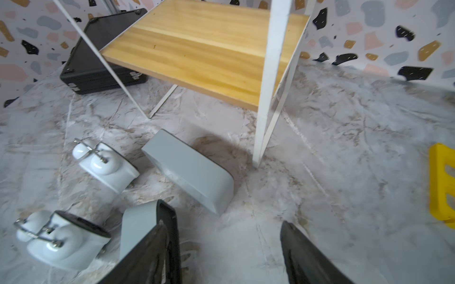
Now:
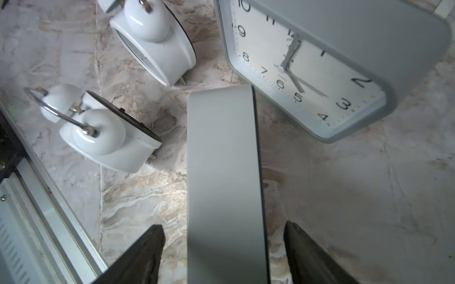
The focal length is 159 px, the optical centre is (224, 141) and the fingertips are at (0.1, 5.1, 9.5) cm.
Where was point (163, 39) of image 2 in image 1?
[115, 171]
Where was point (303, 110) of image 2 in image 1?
[204, 199]
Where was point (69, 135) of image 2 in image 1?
[37, 250]
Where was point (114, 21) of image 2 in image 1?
[81, 163]
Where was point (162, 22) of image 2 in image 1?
[114, 164]
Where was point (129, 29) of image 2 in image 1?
[92, 170]
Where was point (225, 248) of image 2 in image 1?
out of view
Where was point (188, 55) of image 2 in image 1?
[133, 173]
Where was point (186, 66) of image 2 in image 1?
[132, 178]
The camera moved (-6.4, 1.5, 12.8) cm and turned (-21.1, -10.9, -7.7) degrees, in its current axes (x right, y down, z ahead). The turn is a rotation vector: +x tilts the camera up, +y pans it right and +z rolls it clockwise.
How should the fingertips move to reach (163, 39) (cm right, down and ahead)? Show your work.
Same point in image 1: (115, 171)
Lens distortion: small, but non-square pixels can throw off triangulation
Depth ≈ 15.1 cm
Right of the camera ≈ -5.7 cm
Down from the camera ≈ -9.0 cm
Offset = (right, down, depth) - fingertips = (-5.7, -9.0, 15.1) - (0.1, 5.1, 9.5) = (-5.8, -14.1, 5.6) cm
Between the fingers? no
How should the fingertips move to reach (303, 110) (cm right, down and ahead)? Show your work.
Same point in image 1: (204, 199)
Lens distortion: small
Corrected for the turn = (204, 199) rotated by (21.1, 10.9, 7.7) degrees = (232, 137)
Shift in x = 232 - 303 = -71 px
Pixels from centre = 232 - 224 = 8 px
Depth = (focal length * move right - pixels from centre * move ahead) / shift = (159 * (-6.4) - 8 * 12.8) / (-71) = (-1017.6 - 102.4) / (-71) = -1120 / (-71) = 15.8 cm
Right of the camera ≈ 7.9 cm
Down from the camera ≈ -2.8 cm
Offset = (right, down, depth) - fingertips = (7.9, -2.8, 15.8) - (0.1, 5.1, 9.5) = (7.8, -7.9, 6.3) cm
Between the fingers? no
